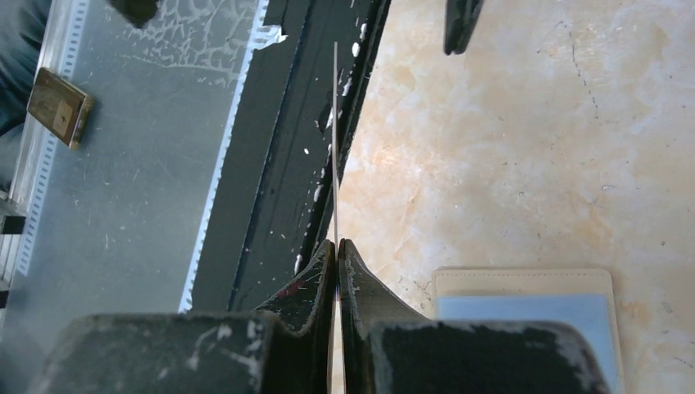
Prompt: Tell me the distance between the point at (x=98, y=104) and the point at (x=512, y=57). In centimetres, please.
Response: 51.1cm

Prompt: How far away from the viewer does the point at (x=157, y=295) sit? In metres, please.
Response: 0.391m

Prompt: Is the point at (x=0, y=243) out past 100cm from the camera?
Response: no

